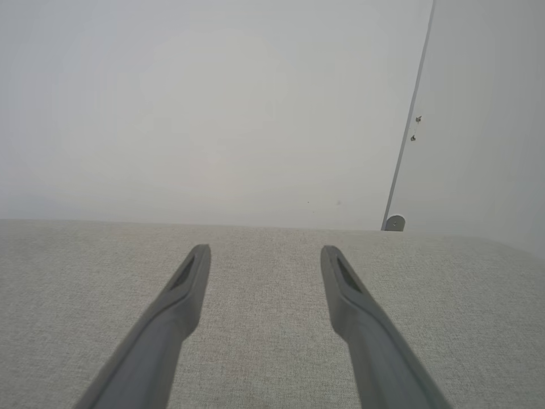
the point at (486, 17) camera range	17.0 inches
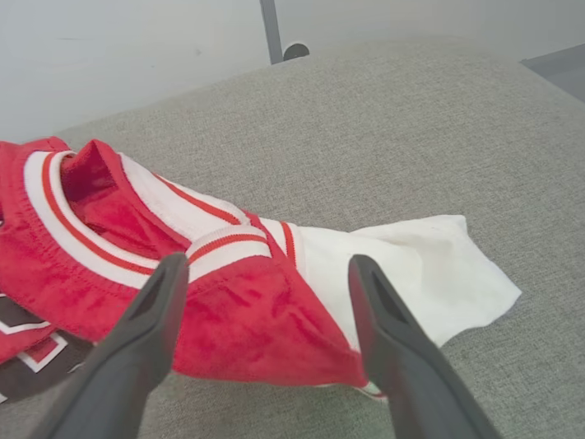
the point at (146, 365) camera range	3.1 inches
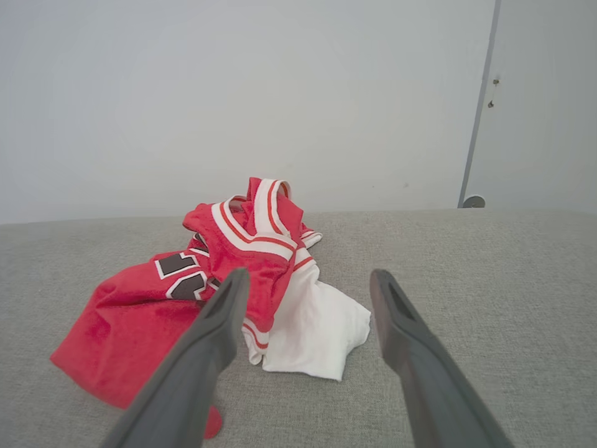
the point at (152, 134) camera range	22.3 inches
